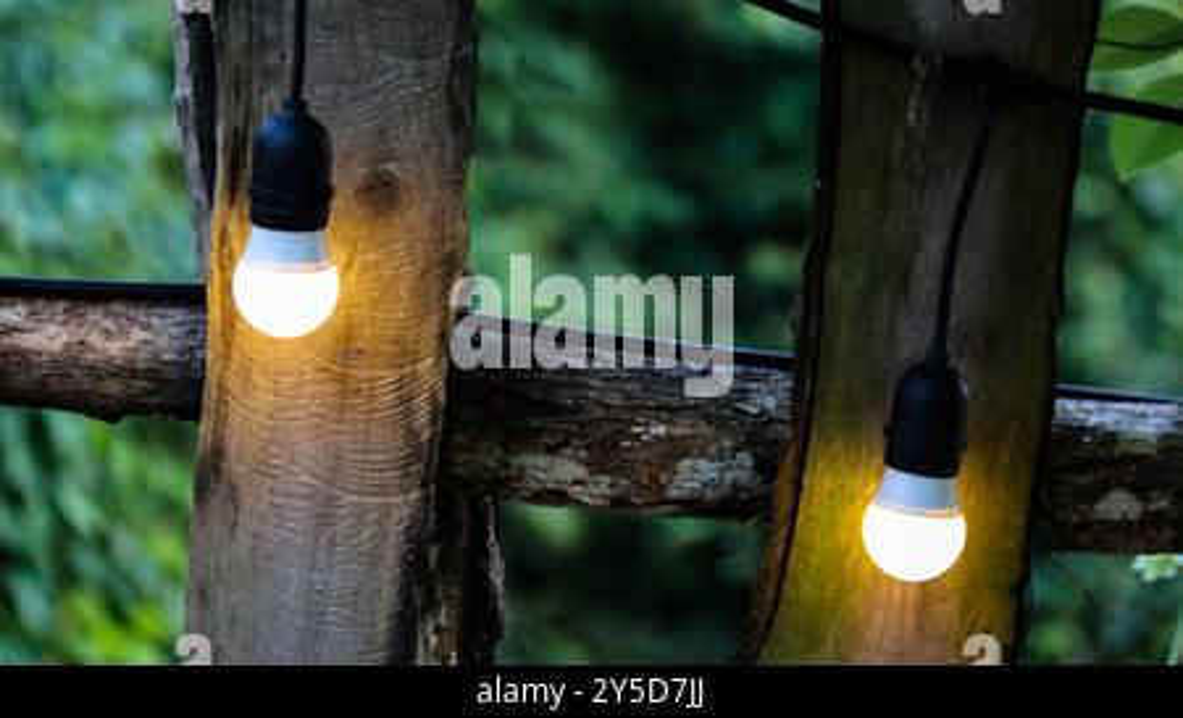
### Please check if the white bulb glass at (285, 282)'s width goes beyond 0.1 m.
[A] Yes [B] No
B

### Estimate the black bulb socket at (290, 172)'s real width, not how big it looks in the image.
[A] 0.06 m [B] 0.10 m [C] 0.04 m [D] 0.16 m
C

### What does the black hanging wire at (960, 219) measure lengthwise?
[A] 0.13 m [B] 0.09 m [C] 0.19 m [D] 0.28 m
A

